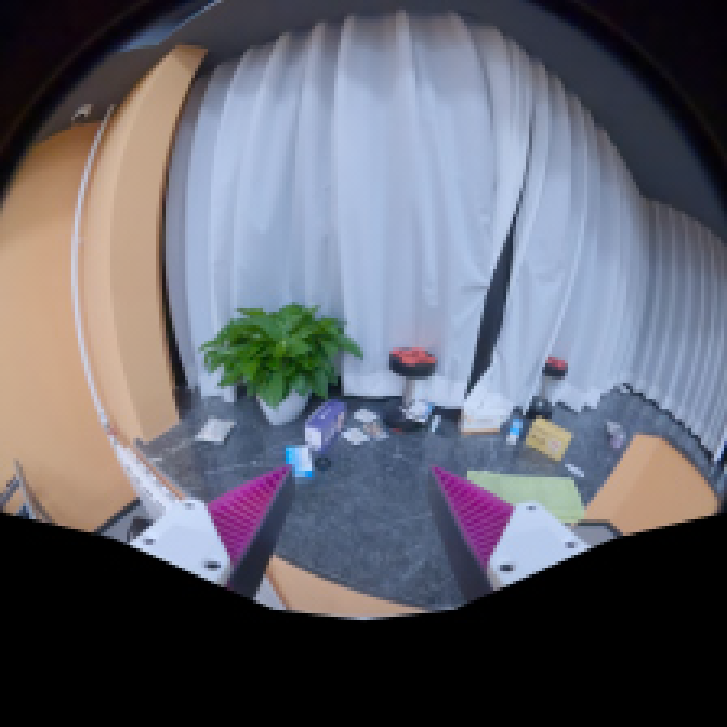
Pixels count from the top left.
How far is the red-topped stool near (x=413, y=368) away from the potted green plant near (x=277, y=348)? about 42.3 centimetres
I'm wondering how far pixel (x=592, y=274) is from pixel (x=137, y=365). about 170.8 centimetres
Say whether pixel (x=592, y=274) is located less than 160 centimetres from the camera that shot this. yep
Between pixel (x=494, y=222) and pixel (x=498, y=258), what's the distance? about 12.3 centimetres
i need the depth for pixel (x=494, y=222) about 73.6 centimetres
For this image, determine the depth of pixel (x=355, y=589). about 44.6 centimetres
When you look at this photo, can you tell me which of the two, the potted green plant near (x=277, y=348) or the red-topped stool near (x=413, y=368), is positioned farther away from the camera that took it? the red-topped stool
